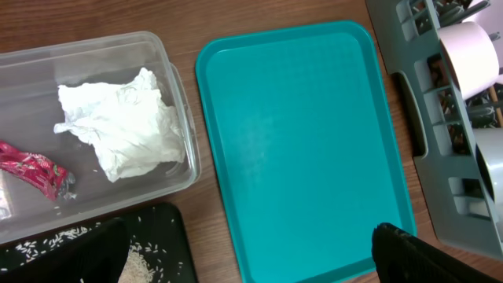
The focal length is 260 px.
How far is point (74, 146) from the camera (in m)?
0.357
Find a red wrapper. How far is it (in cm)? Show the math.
Location: (32, 170)
Edge pixels: (28, 182), (44, 156)
Apparent span = sqrt((44 - 28)^2 + (182 - 156)^2) = 31 px
Actual span ≈ 3.8 cm
Distance = focal length * actual span / apparent span = 260 * 3.8 / 31 = 31.9 cm
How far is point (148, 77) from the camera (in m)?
0.354
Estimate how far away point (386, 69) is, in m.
0.457
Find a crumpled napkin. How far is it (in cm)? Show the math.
Location: (126, 125)
Edge pixels: (107, 84), (127, 177)
Apparent span = sqrt((127 - 107)^2 + (177 - 84)^2) = 95 px
Actual span ≈ 13.2 cm
Distance = focal length * actual span / apparent span = 260 * 13.2 / 95 = 36.1 cm
